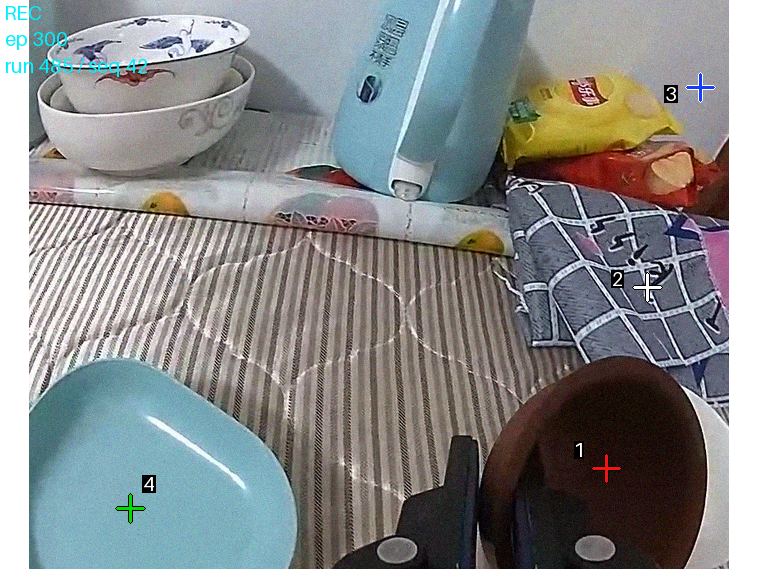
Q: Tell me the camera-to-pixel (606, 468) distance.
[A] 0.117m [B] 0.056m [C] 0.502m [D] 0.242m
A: A
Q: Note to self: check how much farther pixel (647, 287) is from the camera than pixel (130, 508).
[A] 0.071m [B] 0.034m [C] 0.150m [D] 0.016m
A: C
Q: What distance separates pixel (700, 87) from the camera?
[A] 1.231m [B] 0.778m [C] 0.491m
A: C
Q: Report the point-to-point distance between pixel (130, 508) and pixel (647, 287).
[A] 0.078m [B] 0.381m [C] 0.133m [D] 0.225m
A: B
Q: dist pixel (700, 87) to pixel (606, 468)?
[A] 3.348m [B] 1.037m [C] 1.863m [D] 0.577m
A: D
